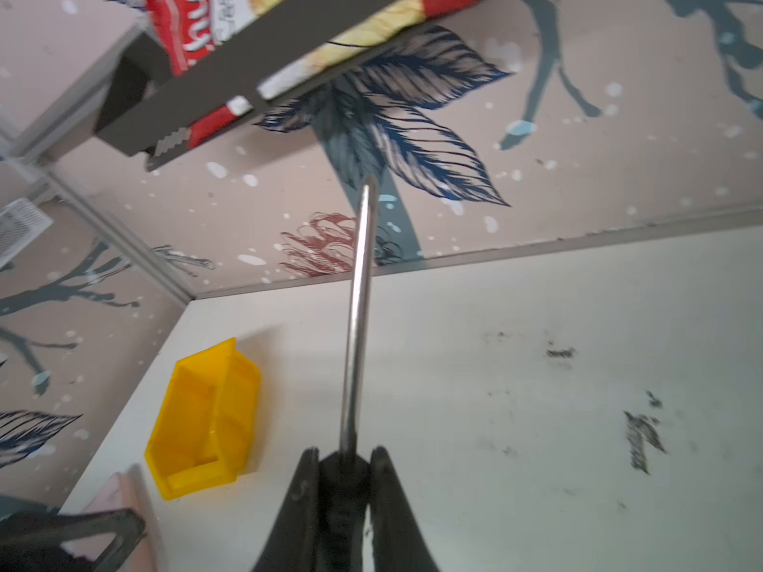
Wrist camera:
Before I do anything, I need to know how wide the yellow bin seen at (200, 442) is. It's about 15.0 centimeters across.
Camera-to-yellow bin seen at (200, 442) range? That's 50.7 centimeters.
